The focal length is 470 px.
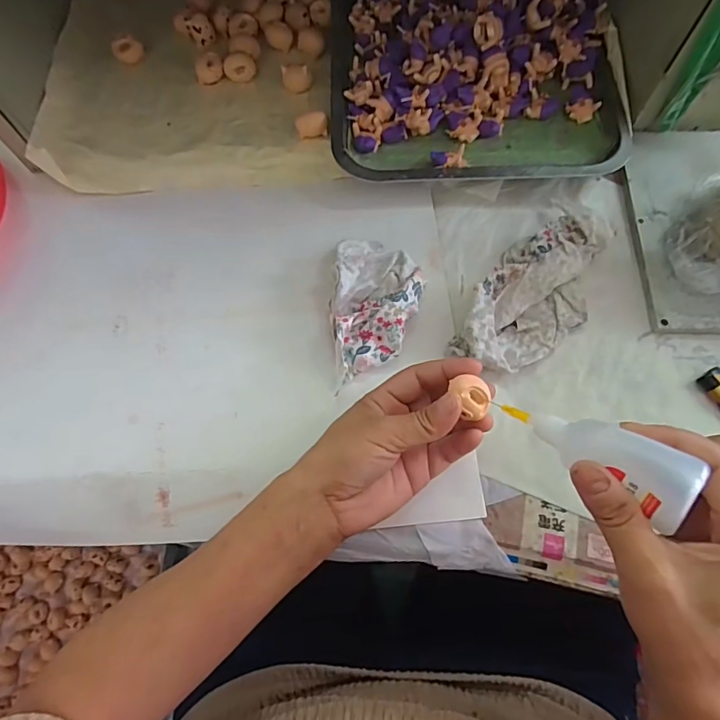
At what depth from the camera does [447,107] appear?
440 millimetres

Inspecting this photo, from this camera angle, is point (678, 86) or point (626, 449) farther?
point (678, 86)

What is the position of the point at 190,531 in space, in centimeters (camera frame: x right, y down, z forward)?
(-12.3, 12.5, 34.3)

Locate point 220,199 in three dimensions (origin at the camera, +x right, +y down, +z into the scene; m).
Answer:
(-0.127, -0.146, 0.429)

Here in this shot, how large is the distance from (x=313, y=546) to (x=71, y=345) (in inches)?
10.13

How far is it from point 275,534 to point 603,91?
47.8 centimetres

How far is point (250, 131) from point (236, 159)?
33 mm

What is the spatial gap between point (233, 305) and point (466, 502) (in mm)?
242

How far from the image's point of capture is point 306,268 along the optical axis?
41.0 cm

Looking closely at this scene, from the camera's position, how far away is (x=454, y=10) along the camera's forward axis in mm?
450

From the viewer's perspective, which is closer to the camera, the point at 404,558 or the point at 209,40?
the point at 404,558

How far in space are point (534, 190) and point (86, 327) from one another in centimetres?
41.0

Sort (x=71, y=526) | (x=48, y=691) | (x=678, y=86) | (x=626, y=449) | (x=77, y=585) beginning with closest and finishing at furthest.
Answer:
(x=626, y=449) → (x=48, y=691) → (x=71, y=526) → (x=678, y=86) → (x=77, y=585)

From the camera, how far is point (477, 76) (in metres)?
0.447

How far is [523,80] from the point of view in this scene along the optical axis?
1.459 feet

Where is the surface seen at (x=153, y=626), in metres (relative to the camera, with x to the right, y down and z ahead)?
(-0.121, 0.157, 0.278)

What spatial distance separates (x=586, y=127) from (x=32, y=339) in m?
0.516

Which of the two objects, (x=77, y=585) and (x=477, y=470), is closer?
(x=477, y=470)

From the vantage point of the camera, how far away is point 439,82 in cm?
43.2

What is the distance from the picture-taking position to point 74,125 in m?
0.442

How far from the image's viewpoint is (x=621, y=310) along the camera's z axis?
391 mm

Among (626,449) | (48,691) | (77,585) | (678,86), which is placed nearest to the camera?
(626,449)

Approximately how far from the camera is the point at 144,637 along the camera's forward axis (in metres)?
0.275
